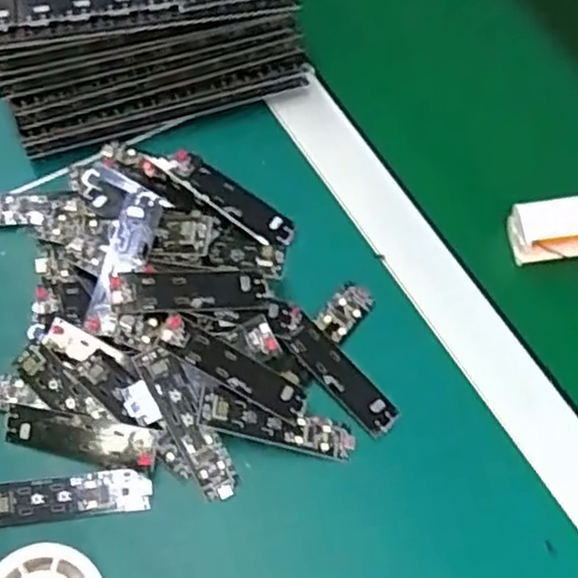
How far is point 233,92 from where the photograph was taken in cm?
51.4

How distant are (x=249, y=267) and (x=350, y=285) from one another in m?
0.071

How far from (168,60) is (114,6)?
0.156 ft

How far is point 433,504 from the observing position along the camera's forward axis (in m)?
0.400

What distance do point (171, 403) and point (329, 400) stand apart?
93 millimetres

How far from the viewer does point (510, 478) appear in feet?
1.316

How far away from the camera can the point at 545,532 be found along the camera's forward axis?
1.291ft

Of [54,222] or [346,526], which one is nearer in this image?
[346,526]

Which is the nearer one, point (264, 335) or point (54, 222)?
point (264, 335)

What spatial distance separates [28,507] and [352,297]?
23.2 centimetres

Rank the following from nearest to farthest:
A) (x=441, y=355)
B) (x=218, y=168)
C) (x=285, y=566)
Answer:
(x=285, y=566)
(x=441, y=355)
(x=218, y=168)

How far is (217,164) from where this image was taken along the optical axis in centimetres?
48.0

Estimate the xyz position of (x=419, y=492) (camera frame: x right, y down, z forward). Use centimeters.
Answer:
(7.5, 11.9, 40.1)

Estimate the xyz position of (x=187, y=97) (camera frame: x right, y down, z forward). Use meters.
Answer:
(-0.072, -0.125, 0.505)

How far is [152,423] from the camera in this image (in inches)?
15.06

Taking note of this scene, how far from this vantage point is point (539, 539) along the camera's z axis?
393mm

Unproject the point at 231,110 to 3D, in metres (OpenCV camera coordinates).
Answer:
(-0.042, -0.118, 0.513)

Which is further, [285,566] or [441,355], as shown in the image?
[441,355]

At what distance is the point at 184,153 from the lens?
47.5cm

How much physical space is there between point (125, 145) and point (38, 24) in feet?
0.280

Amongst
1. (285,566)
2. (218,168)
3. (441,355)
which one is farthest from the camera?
(218,168)

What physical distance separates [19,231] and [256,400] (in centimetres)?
19.8

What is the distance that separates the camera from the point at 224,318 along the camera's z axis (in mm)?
402
